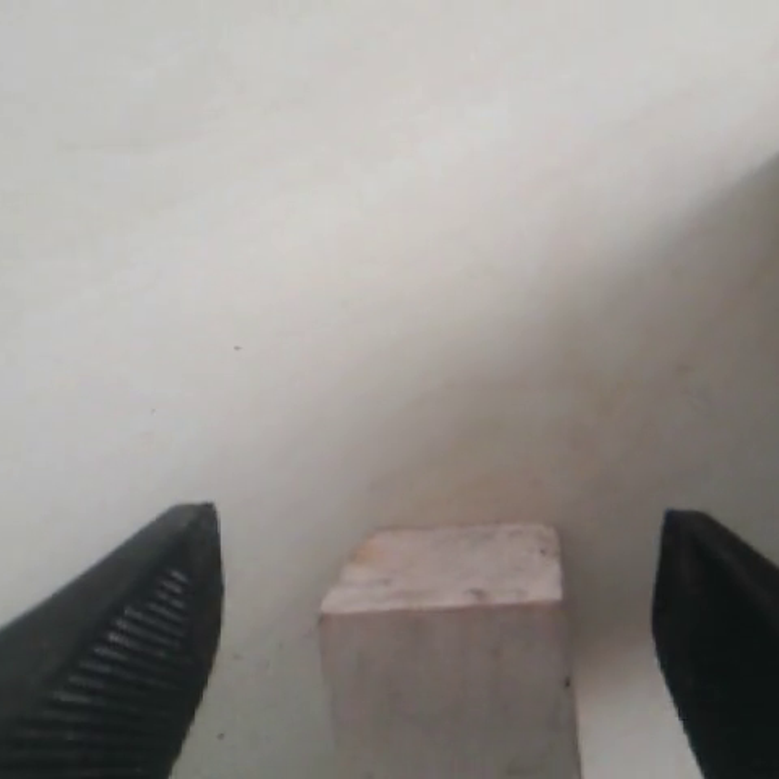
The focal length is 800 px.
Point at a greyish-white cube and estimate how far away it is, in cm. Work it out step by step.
Position in the image: (443, 625)
Edges: (323, 661), (569, 650)
Size in pixels = sqrt((569 - 323)^2 + (661 - 650)^2) = 246 px
True size ≈ 3.8 cm
Depth = focal length * true size / size in pixels = 800 * 3.8 / 246 = 12.4 cm
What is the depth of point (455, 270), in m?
0.157
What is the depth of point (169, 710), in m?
0.100
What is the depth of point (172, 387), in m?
0.167
